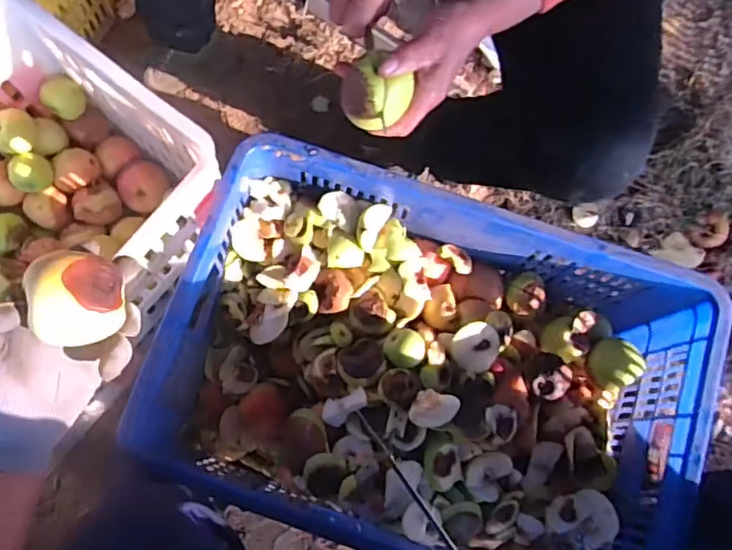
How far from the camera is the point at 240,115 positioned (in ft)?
3.243

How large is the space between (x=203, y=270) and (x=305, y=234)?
0.142m

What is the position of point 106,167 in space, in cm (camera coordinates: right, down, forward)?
(-40.0, -16.4, 88.1)

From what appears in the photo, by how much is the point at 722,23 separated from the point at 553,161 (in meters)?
0.782

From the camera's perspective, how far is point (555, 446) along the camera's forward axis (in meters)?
0.765

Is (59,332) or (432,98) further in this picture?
(432,98)

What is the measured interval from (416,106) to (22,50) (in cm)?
54.3

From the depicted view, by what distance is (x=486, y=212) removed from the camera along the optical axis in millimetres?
717

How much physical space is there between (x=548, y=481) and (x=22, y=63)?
2.927ft

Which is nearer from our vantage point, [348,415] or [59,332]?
[59,332]

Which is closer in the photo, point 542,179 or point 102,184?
point 542,179

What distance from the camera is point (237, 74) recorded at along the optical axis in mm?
1026

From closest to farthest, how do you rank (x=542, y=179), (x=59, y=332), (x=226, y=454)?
(x=59, y=332) → (x=542, y=179) → (x=226, y=454)

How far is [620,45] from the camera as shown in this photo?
22.11 inches

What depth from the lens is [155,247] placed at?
656mm

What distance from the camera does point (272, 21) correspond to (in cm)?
105.6

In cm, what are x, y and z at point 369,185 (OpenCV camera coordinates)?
(0.2, -10.8, 73.2)

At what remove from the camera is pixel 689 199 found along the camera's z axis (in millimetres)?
1026

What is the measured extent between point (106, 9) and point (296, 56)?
32.3cm

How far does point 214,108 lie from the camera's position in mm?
990

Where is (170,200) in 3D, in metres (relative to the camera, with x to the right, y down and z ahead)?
(-0.218, -0.082, 0.639)

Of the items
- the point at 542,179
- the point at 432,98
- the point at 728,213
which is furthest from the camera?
the point at 728,213

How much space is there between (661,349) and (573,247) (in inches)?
8.13
